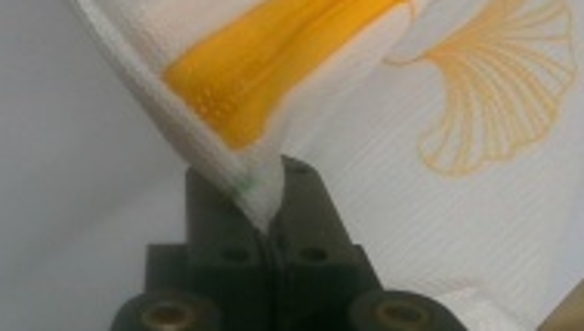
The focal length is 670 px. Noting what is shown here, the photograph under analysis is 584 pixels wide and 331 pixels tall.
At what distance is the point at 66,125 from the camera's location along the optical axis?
151 millimetres

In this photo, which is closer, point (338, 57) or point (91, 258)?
point (91, 258)

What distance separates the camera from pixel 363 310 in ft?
0.245

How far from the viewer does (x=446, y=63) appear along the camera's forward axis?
21.6cm

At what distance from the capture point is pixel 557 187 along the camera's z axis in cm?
24.1

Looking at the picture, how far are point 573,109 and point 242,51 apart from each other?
0.447 ft

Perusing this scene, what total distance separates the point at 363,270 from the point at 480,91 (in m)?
0.150

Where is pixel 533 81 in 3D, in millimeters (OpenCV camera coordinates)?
(77, -27, 234)

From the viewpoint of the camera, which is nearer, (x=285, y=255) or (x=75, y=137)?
(x=285, y=255)

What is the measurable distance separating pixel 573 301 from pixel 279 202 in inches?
12.73

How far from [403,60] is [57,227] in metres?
0.115

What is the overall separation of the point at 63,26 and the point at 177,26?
0.027 m

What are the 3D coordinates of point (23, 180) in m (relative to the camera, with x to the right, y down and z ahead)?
(-0.061, 0.003, 0.144)

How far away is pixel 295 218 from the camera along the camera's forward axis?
93mm

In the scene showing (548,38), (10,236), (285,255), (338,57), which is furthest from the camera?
(548,38)

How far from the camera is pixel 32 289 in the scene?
14.4cm

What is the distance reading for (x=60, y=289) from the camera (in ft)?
0.486

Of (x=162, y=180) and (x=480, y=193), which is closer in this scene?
(x=162, y=180)

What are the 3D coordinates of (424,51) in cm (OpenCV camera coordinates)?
(3.9, -3.5, 21.4)

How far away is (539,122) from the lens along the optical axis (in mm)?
236

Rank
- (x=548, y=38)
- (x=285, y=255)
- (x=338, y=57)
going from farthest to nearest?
(x=548, y=38)
(x=338, y=57)
(x=285, y=255)

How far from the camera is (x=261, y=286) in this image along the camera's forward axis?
8.2 centimetres

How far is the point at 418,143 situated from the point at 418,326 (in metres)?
0.139
